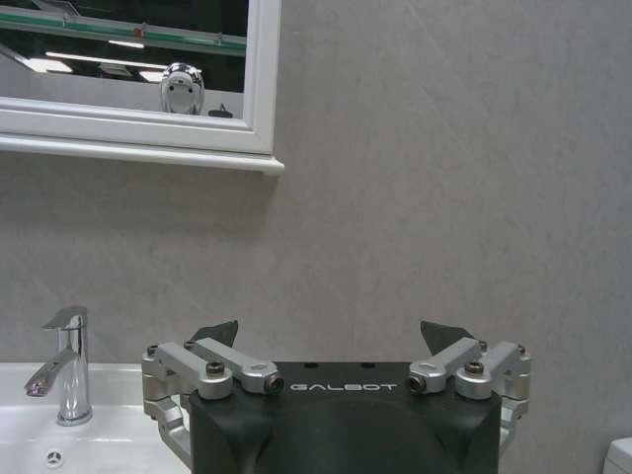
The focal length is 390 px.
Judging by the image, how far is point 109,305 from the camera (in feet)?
2.147

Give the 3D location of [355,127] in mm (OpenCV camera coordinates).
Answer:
(75, -182, 632)

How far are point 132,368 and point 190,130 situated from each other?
16.24 inches

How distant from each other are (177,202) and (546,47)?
26.19 inches

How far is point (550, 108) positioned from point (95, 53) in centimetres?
74.9

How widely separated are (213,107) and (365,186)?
27.1 centimetres

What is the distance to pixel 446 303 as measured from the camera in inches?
27.10

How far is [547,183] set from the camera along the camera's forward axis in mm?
671

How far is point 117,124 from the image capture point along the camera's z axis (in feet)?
1.695

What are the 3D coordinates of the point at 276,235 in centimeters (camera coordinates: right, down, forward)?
(-5.7, -0.6, 65.1)

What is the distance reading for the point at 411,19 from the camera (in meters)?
0.609

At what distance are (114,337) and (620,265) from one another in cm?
91.9

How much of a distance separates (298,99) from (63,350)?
515mm

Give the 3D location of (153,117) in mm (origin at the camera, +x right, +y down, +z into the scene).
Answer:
(-211, -165, 521)

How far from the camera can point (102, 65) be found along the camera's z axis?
0.587m

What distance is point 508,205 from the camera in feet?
2.201

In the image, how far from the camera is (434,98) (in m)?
0.634

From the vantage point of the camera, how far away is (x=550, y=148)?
26.12 inches
